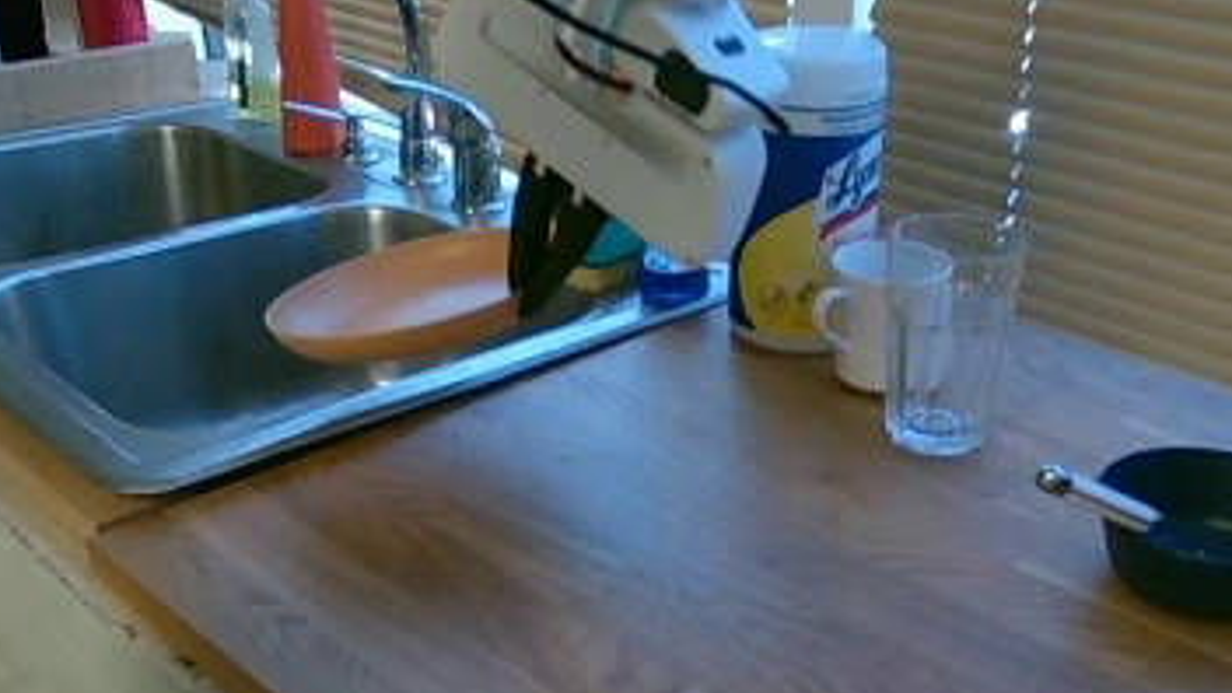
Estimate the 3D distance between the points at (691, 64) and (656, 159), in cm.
6.3
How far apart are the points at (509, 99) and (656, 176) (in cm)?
9.9
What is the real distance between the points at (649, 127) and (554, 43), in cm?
6.7
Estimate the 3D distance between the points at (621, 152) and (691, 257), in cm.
6.4
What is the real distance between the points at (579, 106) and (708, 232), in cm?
9.7
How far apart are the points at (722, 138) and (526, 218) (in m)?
0.147
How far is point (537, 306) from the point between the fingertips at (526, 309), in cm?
1.4
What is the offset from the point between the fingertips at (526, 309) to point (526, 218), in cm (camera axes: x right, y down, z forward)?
0.5, -4.3, -4.1
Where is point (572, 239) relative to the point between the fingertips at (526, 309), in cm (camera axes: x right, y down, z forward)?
3.2, -2.9, -5.4
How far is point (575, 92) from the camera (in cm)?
70.8
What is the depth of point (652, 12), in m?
0.643
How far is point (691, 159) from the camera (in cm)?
68.5
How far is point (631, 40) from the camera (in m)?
0.649
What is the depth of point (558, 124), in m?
0.719
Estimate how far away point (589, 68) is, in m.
0.680
